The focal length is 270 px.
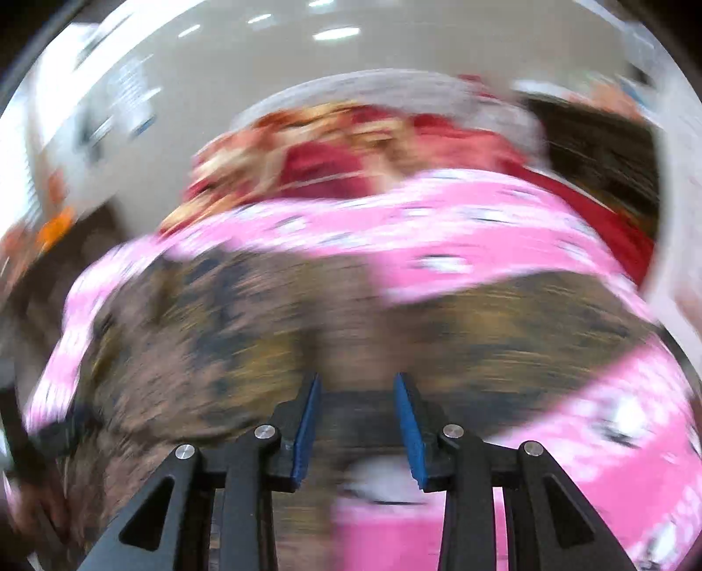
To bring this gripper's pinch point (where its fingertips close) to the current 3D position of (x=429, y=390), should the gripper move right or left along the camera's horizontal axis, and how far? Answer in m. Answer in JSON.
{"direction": "right", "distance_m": 0.054}

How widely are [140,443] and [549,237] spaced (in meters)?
0.496

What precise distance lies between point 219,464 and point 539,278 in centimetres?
27.1

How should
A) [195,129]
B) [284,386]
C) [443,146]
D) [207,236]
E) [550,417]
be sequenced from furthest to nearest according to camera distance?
[195,129]
[443,146]
[207,236]
[284,386]
[550,417]

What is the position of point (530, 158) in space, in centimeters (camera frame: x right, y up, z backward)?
(64.6, 55.5, -71.1)

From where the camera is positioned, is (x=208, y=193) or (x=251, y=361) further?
(x=208, y=193)

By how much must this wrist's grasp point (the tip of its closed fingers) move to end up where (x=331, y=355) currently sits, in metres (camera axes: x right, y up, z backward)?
(-0.019, 0.000, -0.085)

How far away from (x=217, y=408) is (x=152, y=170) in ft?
5.370

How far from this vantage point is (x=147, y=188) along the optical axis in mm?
1149

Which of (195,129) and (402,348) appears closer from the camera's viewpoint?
(402,348)

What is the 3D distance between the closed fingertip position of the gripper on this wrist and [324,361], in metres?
0.086

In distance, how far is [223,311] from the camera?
261 millimetres

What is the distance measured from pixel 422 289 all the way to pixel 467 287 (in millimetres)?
42

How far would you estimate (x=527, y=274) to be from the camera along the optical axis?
21.9cm

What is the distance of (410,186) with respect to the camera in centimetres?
43.1

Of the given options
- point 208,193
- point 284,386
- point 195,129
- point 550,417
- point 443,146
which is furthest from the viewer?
point 195,129

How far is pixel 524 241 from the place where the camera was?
0.250 m

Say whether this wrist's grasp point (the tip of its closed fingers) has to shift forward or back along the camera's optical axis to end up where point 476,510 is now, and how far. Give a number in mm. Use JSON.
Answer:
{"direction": "back", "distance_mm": 86}

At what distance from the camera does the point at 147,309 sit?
0.278 metres

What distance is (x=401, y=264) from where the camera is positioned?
10.99 inches

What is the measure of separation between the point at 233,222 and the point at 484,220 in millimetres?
394

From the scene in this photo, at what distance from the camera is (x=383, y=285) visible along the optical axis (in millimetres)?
259

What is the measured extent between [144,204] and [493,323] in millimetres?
1868

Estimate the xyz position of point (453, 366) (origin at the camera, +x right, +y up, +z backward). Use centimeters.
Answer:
(7.6, -4.2, -19.3)

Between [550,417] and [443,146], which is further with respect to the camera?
[443,146]

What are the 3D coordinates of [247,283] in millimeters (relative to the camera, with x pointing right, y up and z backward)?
(-113, 29, -272)

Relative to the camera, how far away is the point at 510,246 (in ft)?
0.823
